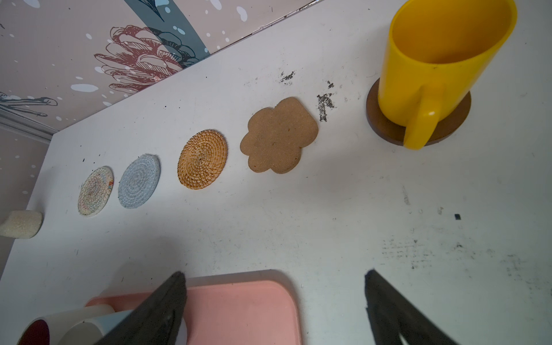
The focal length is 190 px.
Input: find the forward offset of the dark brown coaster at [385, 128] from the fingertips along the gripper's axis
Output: It's 0.18 m.
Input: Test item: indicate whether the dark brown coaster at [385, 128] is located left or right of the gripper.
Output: I'm going with right.
